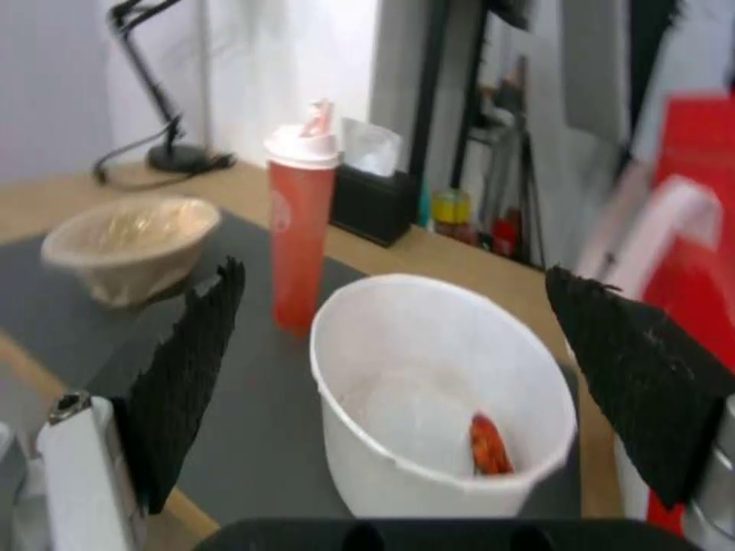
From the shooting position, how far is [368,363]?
1.429 feet

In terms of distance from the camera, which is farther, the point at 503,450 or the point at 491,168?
the point at 491,168

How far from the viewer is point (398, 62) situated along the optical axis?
92.2cm

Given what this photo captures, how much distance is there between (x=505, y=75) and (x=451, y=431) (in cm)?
253.7

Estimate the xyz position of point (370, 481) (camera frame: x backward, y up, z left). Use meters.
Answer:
(-0.270, -0.113, -0.002)

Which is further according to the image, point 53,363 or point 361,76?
point 361,76

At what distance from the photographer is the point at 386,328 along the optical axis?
1.432 ft

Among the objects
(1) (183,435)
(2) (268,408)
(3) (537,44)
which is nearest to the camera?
(1) (183,435)

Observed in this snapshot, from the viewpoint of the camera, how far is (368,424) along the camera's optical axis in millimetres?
393

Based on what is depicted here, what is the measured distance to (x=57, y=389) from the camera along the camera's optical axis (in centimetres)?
37.6

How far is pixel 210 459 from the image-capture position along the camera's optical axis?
13.25 inches

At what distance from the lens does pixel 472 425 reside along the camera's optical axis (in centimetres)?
37.5

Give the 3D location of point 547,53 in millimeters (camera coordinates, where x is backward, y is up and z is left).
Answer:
(-2421, 1083, -1180)

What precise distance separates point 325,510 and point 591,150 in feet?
8.925

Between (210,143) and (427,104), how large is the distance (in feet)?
2.102

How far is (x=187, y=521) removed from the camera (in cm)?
30.6

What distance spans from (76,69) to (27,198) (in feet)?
1.920

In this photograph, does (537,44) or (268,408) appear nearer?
(268,408)

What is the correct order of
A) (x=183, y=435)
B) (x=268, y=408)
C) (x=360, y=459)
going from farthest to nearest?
1. (x=268, y=408)
2. (x=360, y=459)
3. (x=183, y=435)

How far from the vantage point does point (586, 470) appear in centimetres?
38.9

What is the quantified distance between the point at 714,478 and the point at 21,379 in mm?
544

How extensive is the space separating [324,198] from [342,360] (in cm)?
14.2

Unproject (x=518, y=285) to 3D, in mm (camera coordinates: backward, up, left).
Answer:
(-700, -15, -285)
